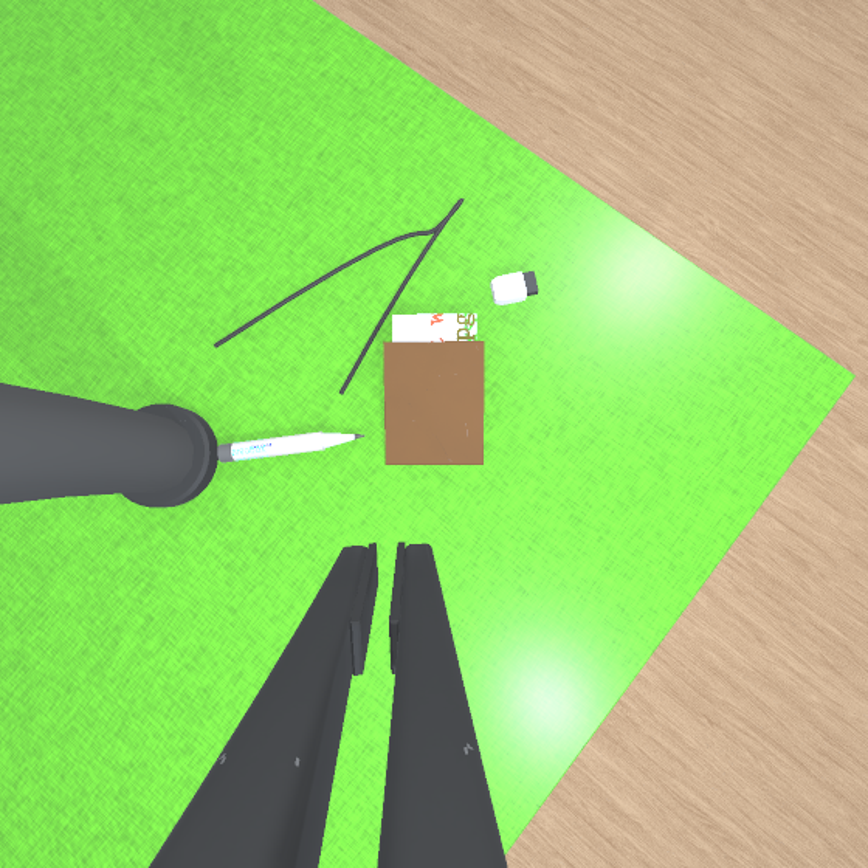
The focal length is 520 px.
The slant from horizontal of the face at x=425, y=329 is 0 degrees.
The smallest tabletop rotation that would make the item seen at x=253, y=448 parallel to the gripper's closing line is 5 degrees.
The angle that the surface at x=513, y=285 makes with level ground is 2 degrees.
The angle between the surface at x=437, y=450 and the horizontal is 14 degrees.
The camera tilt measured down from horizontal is 83 degrees.
